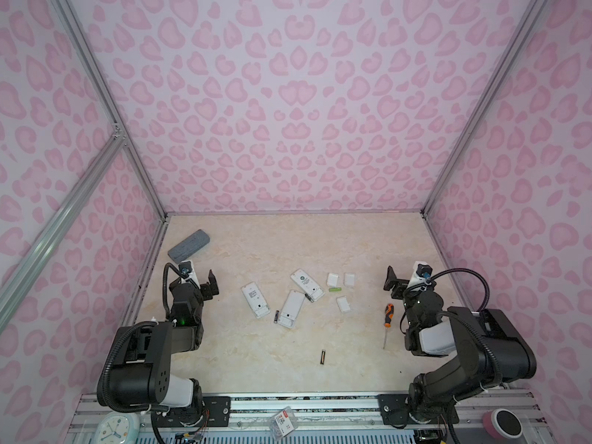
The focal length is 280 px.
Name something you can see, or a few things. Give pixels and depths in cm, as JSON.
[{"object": "grey rectangular sponge block", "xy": [197, 241], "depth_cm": 108.9}, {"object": "pink tape roll", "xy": [502, 423], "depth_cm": 68.8}]
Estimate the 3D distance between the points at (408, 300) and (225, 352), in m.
0.57
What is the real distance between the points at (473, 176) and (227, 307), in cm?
98.6
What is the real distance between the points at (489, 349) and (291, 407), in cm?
53.5
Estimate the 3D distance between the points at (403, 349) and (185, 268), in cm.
70.0
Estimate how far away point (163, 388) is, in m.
0.46
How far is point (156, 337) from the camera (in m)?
0.48
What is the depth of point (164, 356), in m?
0.47
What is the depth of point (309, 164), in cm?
108.2
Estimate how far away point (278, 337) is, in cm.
87.7
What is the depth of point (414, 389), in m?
0.68
